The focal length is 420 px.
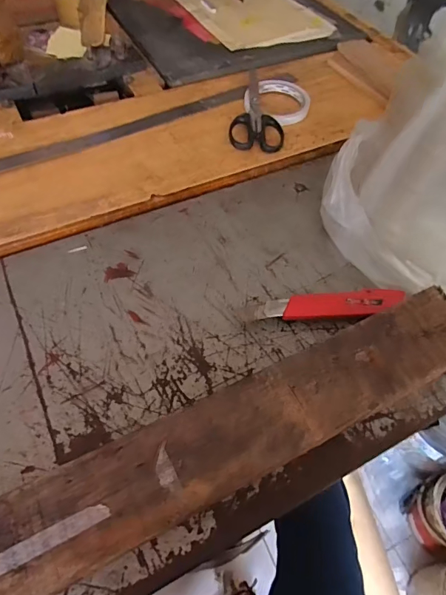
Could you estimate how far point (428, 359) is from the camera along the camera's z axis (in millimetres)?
357

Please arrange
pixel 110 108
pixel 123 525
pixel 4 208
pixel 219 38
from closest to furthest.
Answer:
pixel 123 525 < pixel 4 208 < pixel 110 108 < pixel 219 38

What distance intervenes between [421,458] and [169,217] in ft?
3.383

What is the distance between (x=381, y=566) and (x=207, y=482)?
2.805 ft

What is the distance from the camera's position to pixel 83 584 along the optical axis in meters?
0.295

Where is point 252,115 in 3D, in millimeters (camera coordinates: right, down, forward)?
(41, -255, 580)

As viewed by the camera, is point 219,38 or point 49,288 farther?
point 219,38

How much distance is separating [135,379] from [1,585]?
171 mm

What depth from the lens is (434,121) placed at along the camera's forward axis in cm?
27.5

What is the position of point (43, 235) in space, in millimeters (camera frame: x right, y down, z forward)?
(-202, -70, 466)

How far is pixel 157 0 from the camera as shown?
792 mm

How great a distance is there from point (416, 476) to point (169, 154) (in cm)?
109.3

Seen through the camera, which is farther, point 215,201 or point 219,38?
point 219,38

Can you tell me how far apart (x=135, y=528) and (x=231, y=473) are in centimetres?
7.3

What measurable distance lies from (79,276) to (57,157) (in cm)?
19.6

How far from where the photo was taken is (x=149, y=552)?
1.012 ft

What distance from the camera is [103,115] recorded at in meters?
0.597

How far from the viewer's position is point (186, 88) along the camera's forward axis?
64.1 cm

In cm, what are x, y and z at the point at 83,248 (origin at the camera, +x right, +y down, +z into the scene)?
(-15.6, -5.5, 46.5)

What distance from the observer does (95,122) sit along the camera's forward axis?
58.6cm

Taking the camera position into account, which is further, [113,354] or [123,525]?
[113,354]

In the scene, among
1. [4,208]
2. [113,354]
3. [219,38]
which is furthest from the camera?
[219,38]

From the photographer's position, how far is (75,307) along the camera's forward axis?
42.1 cm
